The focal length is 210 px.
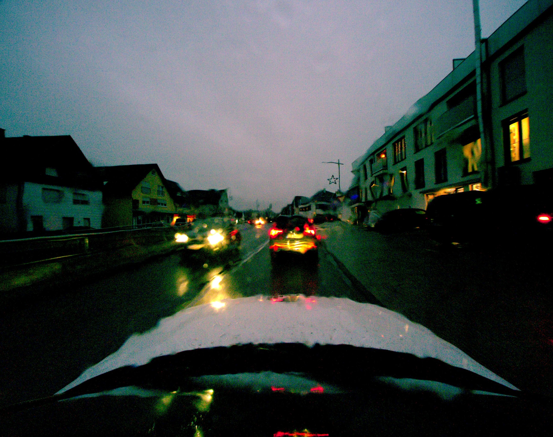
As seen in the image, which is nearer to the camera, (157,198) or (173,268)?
(173,268)

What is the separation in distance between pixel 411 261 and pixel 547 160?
29.7 ft

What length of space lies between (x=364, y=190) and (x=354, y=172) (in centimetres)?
643

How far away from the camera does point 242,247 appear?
10874mm

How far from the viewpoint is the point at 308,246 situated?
724cm

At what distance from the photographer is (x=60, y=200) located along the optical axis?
24.8 metres

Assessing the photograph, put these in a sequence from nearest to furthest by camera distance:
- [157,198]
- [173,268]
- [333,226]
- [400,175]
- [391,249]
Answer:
[173,268]
[391,249]
[400,175]
[333,226]
[157,198]

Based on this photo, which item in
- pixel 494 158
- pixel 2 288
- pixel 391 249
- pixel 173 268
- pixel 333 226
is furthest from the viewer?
pixel 333 226

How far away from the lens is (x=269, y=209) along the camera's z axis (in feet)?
97.5

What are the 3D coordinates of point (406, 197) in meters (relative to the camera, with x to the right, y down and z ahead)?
(12.25, -1.89, 20.07)

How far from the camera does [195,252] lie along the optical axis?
26.7 ft

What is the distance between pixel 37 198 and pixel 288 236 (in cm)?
3068

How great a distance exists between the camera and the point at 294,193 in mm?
7383

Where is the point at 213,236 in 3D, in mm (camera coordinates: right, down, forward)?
(-2717, 771, 8345)

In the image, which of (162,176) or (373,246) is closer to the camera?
(373,246)

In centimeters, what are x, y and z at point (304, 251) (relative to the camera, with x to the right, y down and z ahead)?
(85, 119, 724)

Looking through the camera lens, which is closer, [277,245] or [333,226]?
[277,245]

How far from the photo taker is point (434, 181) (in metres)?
16.1

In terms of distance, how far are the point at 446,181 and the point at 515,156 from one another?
14.3ft

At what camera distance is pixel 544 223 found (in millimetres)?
4145

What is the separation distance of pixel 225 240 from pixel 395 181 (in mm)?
20474

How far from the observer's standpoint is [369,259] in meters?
6.91

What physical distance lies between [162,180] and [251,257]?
136ft
